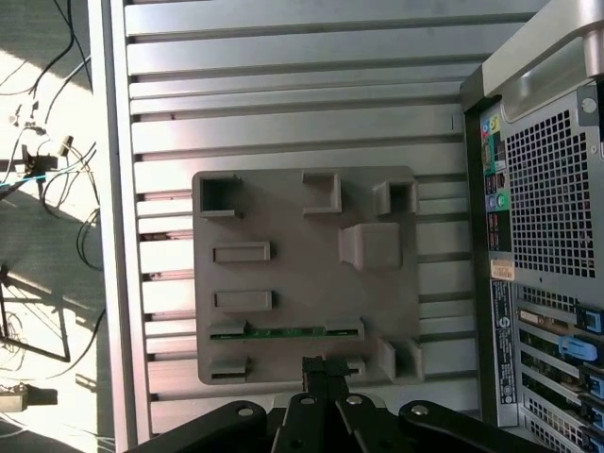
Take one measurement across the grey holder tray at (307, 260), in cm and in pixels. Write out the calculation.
Physical size ≈ 21.5 cm
Edge pixels: (196, 280), (416, 273)
Size in pixels = √((416 − 196)² + (280 − 273)²) = 220 px
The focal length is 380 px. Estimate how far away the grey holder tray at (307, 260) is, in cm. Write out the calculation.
Depth = focal length × physical size / size in pixels = 380 × 21.5 / 220 = 37.1 cm
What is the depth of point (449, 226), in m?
0.372
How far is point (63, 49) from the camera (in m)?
1.200
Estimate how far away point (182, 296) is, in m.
0.368
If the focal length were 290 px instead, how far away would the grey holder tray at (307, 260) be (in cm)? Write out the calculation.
Depth = focal length × physical size / size in pixels = 290 × 21.5 / 220 = 28.3 cm
